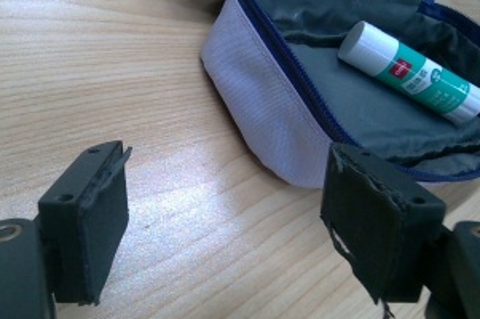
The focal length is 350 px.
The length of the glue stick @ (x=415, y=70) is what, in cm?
10.1 centimeters
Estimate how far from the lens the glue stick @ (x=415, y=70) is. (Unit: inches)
8.4 inches
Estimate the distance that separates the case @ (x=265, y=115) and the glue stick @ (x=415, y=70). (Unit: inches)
5.2 inches
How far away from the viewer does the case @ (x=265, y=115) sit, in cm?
14.7 centimeters
